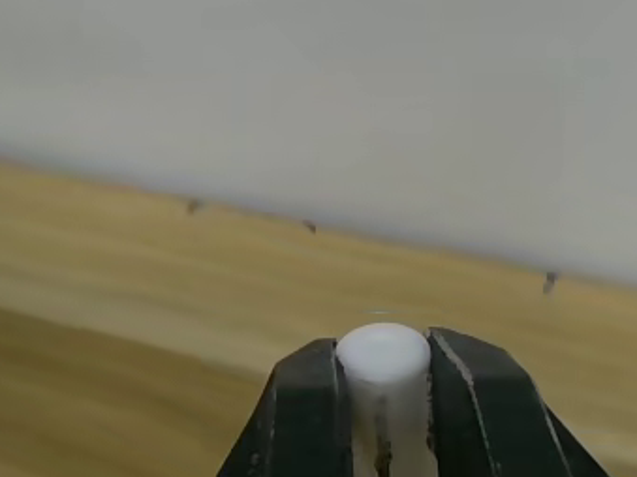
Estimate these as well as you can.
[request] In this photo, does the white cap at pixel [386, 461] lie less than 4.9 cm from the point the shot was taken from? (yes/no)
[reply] no
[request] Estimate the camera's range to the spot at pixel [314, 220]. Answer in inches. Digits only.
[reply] 10.0
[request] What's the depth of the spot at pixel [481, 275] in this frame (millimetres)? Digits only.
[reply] 229
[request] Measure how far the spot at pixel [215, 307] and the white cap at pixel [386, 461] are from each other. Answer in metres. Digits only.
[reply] 0.132
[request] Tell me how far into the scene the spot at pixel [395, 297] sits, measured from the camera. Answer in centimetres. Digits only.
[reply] 22.5
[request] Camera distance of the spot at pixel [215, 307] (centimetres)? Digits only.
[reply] 22.1
